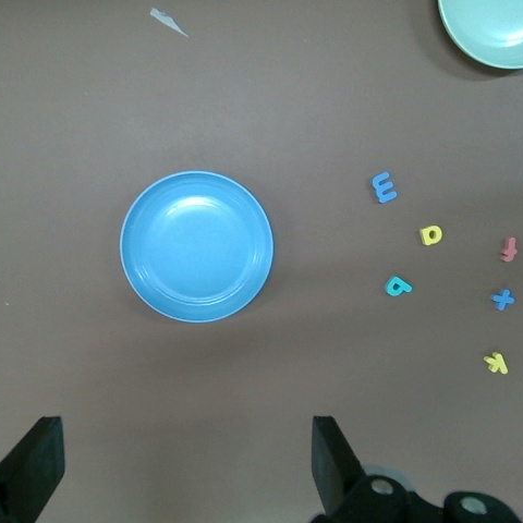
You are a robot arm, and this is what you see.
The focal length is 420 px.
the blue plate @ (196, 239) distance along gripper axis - 40.8 centimeters
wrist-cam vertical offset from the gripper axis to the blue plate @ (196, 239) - 6.3 centimeters up
